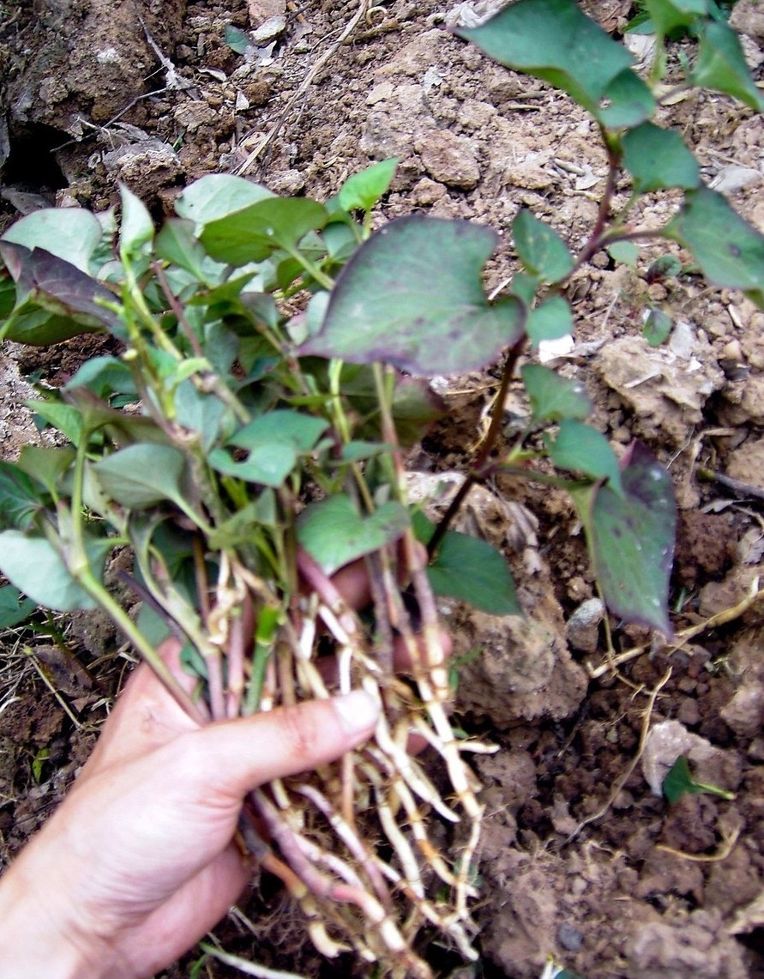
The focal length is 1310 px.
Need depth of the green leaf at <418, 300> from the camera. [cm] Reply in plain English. About 40.2 cm from the camera.
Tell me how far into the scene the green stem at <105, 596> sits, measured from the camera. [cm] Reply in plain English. I'd estimate 43.9 cm.
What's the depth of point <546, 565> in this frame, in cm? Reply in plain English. 54.0 cm or so.
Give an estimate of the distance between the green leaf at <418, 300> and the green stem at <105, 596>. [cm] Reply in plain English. 14.5 cm or so.
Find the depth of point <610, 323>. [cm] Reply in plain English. Roughly 57.1 cm from the viewpoint.
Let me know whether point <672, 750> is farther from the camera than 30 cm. Yes
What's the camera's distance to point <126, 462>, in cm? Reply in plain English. The camera is 41.6 cm from point <126, 462>.
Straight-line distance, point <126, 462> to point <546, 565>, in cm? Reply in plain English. Close to 19.7 cm.
